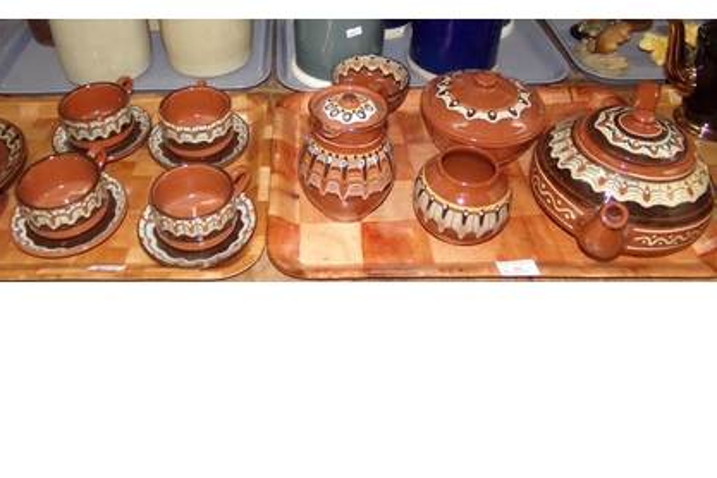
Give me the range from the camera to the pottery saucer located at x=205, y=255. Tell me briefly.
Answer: The depth is 948 mm.
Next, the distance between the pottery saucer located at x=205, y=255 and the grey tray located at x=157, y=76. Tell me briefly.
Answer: Roughly 423 mm.
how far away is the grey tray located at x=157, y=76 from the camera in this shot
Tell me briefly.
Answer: The camera is 1279 mm from the grey tray located at x=157, y=76.
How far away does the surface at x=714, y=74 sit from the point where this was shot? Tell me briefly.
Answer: The surface at x=714, y=74 sits about 1088 mm away.
